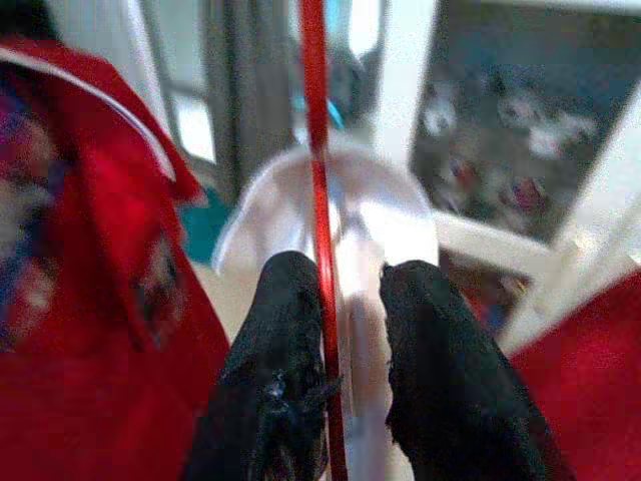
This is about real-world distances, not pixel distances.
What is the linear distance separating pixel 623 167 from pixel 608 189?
34mm

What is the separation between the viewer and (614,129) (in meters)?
0.478

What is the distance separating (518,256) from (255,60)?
0.701 meters

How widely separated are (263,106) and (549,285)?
2.389 feet

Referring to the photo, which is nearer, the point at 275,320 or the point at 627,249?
the point at 275,320

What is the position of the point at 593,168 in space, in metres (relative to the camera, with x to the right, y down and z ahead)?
(0.355, -0.085, 0.516)

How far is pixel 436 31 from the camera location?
50.9 cm

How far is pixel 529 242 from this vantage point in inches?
24.04

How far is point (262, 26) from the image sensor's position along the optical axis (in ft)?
2.880

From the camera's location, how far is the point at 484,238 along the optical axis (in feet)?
2.143

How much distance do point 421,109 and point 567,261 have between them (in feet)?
1.005

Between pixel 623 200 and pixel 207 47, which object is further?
pixel 207 47

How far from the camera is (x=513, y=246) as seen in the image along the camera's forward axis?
62.8 centimetres

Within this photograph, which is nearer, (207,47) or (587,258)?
(587,258)

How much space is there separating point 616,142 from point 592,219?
111mm

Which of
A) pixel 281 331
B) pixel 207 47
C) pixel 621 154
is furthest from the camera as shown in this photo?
pixel 207 47

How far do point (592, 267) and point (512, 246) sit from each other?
4.28 inches

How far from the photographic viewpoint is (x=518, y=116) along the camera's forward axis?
578mm

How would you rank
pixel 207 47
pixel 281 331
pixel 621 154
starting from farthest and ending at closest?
pixel 207 47 > pixel 621 154 > pixel 281 331

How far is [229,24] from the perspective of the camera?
921mm

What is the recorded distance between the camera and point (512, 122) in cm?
58.8

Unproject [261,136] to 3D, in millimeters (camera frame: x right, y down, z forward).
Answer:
(-145, -254, 1045)

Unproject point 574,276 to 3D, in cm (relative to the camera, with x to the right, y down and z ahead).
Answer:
(37.1, 5.9, 58.0)
